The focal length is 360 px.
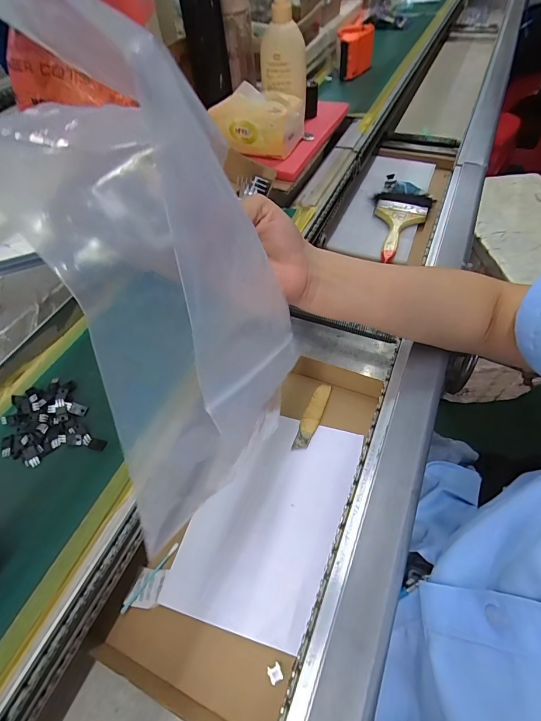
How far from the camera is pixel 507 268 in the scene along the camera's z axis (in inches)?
32.47

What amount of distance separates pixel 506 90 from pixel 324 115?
1739 mm

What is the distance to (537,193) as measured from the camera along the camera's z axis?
1006 mm

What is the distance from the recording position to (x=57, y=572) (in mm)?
265

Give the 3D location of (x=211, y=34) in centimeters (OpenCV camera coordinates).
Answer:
(-9.4, -51.9, 57.3)

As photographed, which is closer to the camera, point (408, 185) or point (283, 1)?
point (283, 1)

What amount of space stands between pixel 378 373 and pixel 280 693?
1.187 feet

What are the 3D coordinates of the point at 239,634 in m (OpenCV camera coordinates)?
(-0.028, 0.250, 0.328)

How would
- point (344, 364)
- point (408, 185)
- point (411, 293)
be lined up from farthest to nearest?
1. point (408, 185)
2. point (344, 364)
3. point (411, 293)

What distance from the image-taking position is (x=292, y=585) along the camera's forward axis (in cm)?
35.4

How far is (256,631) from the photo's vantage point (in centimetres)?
32.9

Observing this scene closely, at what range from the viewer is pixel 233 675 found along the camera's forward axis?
0.311 meters

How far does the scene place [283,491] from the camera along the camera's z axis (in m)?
0.409

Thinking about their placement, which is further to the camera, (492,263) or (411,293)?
(492,263)

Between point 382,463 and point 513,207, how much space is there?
993mm

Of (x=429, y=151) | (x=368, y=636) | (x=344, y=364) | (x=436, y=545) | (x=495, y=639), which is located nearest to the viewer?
(x=495, y=639)

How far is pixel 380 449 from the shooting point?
1.043 ft

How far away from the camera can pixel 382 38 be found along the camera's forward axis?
1.178 m

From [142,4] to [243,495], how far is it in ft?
2.005

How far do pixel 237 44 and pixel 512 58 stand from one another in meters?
1.839

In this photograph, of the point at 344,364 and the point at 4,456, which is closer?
the point at 4,456

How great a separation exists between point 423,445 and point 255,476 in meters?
0.190

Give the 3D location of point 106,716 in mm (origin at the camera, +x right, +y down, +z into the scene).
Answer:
(-142, 307, 311)
